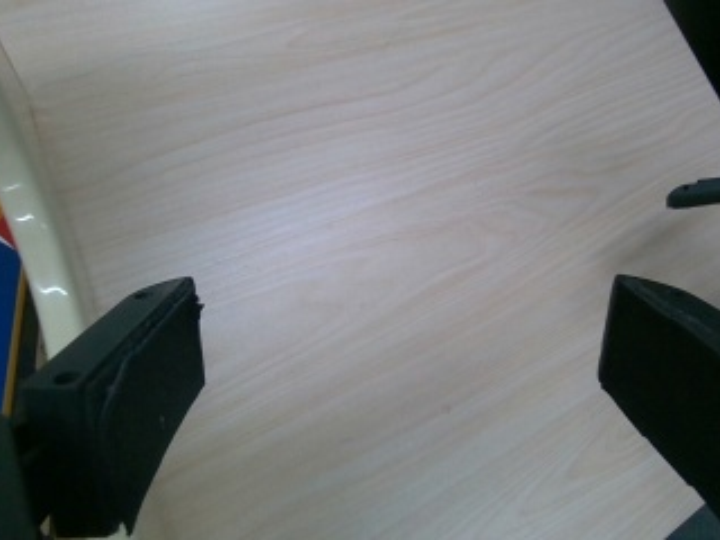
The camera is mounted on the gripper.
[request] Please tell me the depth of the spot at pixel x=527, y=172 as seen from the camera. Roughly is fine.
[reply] The z-distance from the camera to the spot at pixel x=527, y=172 is 377mm.
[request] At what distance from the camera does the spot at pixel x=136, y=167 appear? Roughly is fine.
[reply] The image puts the spot at pixel x=136, y=167 at a depth of 291mm.
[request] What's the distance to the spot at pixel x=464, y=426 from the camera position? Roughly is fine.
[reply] The spot at pixel x=464, y=426 lies at roughly 314mm from the camera.
